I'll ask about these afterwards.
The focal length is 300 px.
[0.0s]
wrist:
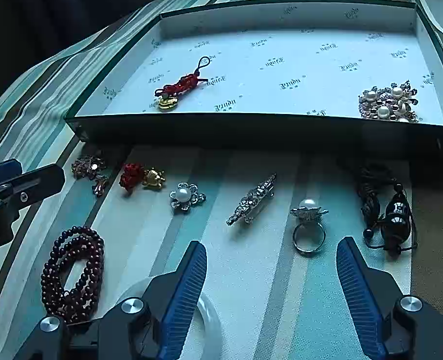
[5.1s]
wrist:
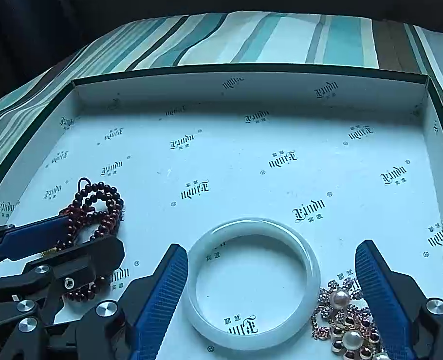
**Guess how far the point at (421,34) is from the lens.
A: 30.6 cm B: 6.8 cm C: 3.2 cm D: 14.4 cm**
A

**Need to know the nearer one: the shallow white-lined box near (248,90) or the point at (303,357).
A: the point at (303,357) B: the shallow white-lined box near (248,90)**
A

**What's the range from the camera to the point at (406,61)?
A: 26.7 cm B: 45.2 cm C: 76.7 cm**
A

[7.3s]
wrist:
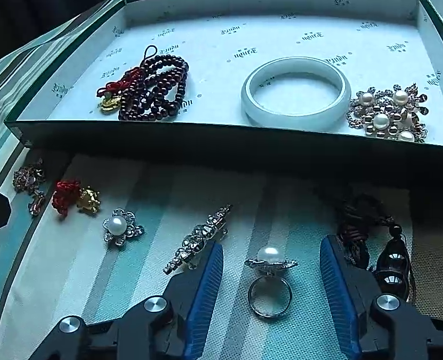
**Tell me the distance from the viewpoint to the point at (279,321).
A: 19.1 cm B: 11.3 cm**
B

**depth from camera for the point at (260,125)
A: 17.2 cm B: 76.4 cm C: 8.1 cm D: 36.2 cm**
A

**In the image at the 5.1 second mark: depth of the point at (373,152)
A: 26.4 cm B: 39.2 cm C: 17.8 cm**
C

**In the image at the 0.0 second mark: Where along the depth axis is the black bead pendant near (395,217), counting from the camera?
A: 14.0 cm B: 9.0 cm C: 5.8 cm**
A

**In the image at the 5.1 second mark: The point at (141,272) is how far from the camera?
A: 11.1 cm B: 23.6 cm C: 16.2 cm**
C

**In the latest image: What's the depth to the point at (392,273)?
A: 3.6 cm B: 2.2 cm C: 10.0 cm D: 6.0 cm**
C

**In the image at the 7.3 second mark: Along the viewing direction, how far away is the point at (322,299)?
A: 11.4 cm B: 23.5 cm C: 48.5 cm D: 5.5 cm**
A

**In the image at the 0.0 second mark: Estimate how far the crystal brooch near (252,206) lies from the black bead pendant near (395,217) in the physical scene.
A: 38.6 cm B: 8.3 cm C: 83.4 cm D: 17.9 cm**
B

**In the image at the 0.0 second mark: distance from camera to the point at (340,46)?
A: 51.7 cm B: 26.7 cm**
B

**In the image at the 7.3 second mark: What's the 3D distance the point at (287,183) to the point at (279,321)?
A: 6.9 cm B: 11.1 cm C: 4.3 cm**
A

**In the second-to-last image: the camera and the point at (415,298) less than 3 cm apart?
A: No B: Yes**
A

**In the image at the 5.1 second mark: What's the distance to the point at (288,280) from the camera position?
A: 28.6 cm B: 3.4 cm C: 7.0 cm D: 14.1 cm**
D

